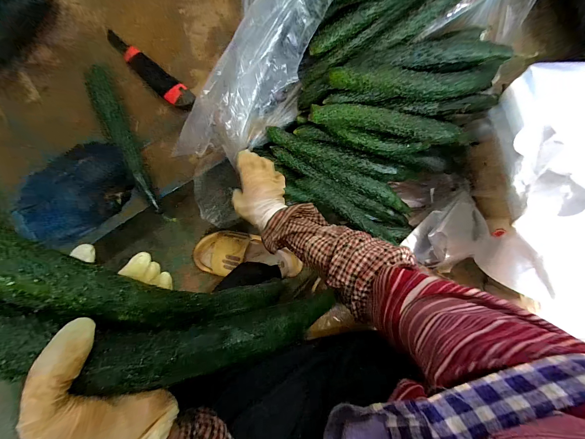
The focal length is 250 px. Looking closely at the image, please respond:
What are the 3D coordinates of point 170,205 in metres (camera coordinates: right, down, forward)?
(-0.287, -0.032, 0.590)

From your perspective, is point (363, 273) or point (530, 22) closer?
point (363, 273)

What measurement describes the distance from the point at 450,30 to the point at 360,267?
1.502 feet

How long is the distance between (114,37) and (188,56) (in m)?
0.140

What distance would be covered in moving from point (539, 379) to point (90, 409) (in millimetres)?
257

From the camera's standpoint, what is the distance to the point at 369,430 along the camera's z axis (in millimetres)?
176

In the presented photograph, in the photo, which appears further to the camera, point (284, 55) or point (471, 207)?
point (471, 207)

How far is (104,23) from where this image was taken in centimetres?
44.2

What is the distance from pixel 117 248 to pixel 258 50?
19.06 inches

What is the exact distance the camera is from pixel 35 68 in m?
0.455

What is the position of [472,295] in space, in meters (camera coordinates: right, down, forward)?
(0.147, 0.062, 0.205)

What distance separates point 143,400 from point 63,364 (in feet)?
0.200

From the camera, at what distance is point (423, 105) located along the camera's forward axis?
0.432 metres

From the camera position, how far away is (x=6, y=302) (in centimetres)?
15.2

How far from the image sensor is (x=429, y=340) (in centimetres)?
19.6

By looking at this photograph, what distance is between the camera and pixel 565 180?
14.37 inches

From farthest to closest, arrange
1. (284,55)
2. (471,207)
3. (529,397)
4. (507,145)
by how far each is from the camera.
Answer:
(471,207), (507,145), (284,55), (529,397)

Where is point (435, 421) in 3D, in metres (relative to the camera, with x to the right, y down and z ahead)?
(0.083, 0.117, 0.145)

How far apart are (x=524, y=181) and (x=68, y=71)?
0.828m

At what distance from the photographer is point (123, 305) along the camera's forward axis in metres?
0.185

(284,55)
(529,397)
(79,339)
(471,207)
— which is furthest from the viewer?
(471,207)

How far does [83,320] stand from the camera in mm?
154

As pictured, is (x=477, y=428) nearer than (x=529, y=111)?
Yes
